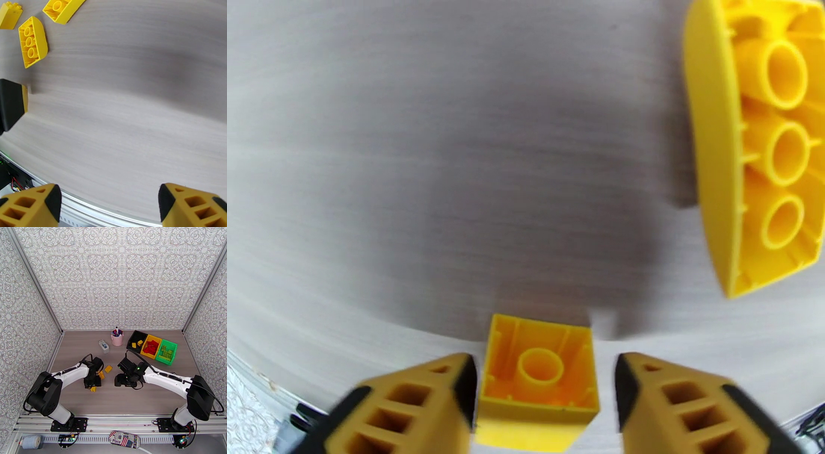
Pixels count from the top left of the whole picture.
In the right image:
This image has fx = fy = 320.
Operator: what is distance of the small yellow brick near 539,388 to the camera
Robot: 7.4cm.
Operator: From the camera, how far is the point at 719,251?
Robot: 6.3cm.
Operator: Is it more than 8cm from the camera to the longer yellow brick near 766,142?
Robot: No.
